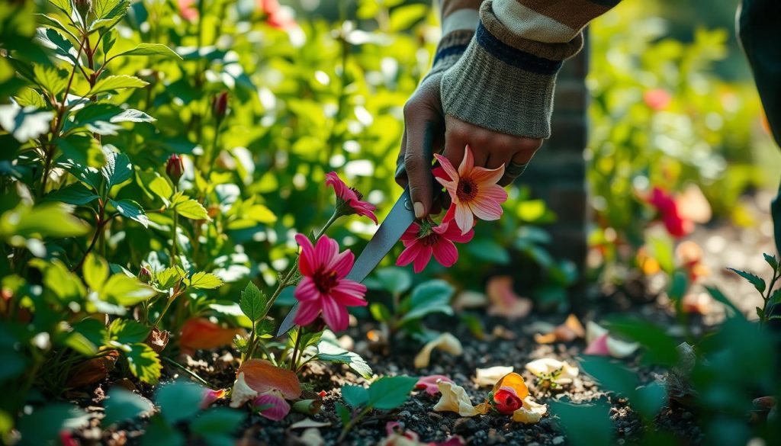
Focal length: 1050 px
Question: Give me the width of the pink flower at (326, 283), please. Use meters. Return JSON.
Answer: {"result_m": 0.04}

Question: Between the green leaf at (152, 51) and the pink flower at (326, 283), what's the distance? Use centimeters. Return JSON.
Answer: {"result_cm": 19}

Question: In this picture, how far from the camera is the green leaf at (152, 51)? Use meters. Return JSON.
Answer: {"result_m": 0.68}

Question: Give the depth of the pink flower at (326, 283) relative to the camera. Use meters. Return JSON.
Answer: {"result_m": 0.65}

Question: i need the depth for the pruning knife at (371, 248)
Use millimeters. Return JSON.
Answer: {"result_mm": 704}

